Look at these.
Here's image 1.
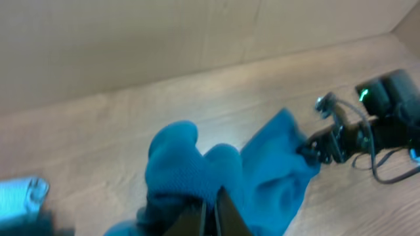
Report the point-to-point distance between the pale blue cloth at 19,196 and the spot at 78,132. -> about 18.0cm
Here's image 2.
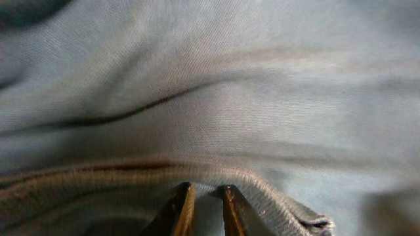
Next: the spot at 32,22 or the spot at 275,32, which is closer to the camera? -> the spot at 32,22
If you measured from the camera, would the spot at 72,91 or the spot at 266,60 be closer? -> the spot at 72,91
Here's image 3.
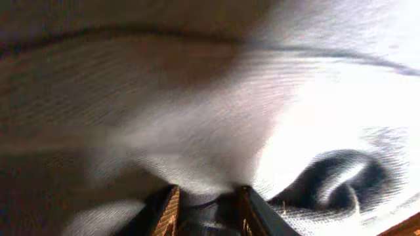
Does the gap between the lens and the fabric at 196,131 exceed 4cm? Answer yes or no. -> yes
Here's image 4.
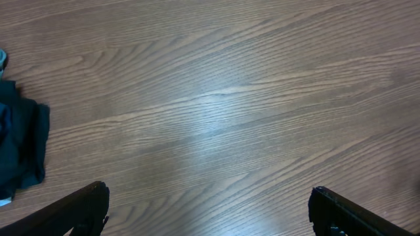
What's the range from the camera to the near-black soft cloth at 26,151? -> about 32.2cm
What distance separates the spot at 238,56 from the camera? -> about 41.7cm
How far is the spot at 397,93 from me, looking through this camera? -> about 44.5cm
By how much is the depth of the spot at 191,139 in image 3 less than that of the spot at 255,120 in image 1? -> 53.5cm
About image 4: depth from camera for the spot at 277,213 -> about 39.3cm
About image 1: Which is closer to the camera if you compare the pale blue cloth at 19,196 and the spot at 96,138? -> the pale blue cloth at 19,196
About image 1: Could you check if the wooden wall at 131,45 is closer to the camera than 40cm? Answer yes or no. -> no
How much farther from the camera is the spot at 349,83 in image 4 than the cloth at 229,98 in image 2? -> 31.6cm
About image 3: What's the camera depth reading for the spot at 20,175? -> about 7.1cm
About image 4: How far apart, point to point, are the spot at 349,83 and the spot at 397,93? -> about 11.1cm
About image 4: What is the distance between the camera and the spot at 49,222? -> about 6.1cm
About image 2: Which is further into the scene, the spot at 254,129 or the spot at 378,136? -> the spot at 378,136
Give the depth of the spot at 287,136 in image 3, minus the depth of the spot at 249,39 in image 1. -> -53.8cm
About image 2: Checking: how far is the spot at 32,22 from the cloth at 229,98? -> about 10.0cm
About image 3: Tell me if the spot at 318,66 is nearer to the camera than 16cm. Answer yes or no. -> yes
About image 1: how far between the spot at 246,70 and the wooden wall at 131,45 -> about 36.6cm
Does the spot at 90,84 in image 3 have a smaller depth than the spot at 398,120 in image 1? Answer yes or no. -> yes
